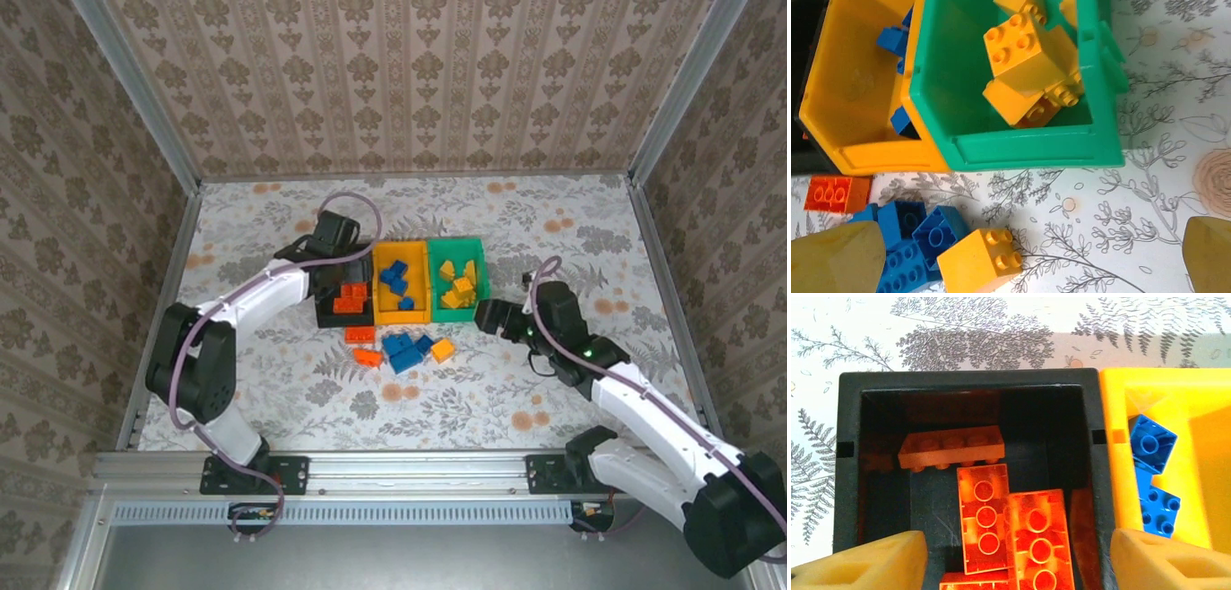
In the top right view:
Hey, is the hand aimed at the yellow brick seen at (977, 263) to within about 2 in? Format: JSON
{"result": false}
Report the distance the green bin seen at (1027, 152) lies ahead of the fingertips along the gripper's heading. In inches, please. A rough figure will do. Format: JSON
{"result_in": 4}
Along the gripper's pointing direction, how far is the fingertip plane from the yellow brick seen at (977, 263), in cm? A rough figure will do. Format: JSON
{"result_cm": 8}
